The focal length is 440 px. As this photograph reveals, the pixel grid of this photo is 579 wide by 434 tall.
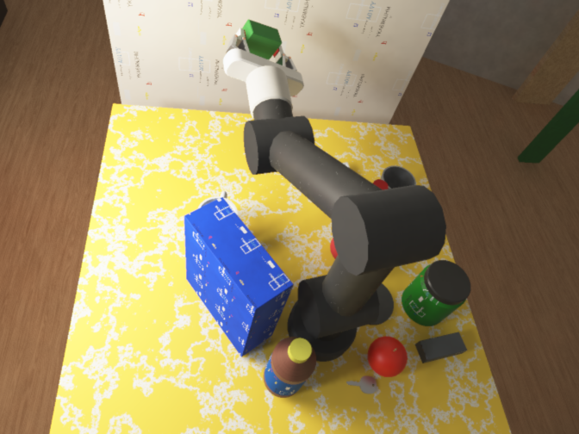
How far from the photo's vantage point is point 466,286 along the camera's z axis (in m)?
0.73

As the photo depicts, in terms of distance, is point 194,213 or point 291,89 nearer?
point 194,213

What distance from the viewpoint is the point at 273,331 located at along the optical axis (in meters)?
0.72

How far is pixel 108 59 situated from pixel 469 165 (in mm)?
2055

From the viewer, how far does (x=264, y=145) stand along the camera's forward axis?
673 millimetres

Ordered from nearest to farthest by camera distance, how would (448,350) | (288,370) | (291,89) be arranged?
(288,370)
(448,350)
(291,89)

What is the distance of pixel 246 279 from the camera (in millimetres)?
567

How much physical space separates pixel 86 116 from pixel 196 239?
182.2cm

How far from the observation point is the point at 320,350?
2.302ft

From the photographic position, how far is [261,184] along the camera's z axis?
913 millimetres

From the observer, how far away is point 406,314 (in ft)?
2.64

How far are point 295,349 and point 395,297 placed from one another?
30.5 centimetres

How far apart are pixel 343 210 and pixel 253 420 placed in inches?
14.92

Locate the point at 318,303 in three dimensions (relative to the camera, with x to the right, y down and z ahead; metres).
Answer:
(0.040, 0.121, 0.612)

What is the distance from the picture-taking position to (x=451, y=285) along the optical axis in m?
0.72

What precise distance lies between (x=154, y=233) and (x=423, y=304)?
49.5cm

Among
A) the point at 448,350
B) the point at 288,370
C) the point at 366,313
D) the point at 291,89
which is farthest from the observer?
the point at 291,89

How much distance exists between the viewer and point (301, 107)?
118.0 cm

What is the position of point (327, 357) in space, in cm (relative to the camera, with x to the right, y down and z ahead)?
(6.2, 22.8, 70.7)

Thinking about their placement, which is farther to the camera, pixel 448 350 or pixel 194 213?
pixel 448 350

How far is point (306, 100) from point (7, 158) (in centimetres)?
148.3

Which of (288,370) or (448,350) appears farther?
(448,350)

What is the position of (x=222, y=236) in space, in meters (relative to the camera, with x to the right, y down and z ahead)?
(-0.091, 0.026, 0.596)
